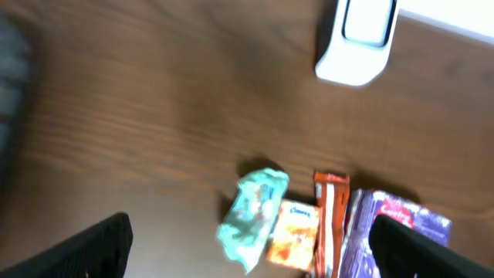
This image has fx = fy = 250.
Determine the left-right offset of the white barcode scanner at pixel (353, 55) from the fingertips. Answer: right: 136 mm
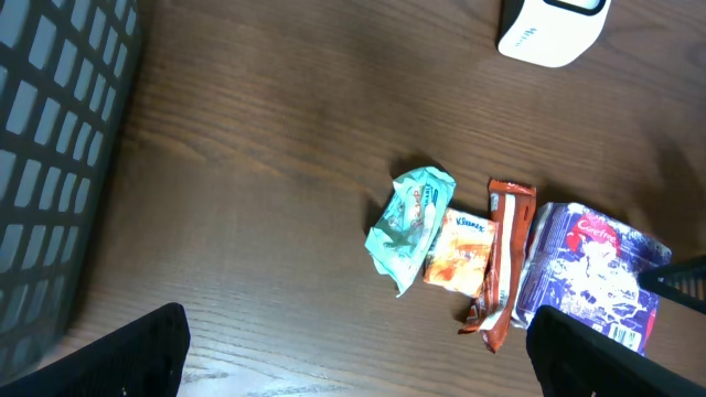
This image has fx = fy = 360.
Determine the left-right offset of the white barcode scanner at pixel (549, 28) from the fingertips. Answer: right: 188 mm
